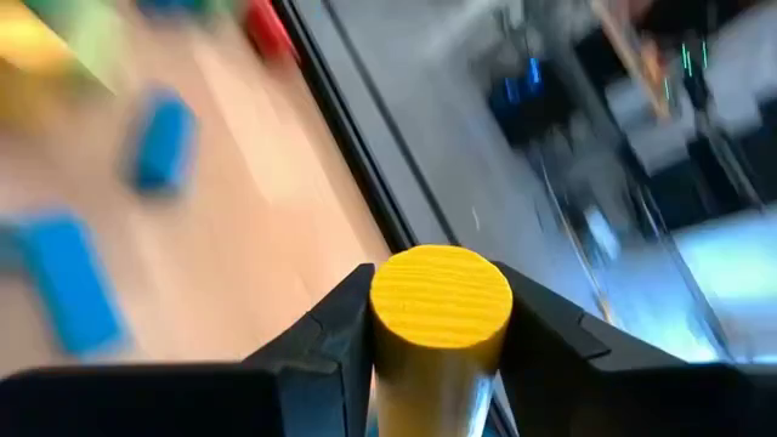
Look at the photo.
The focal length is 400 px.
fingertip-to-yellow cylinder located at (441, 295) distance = 2.9 cm
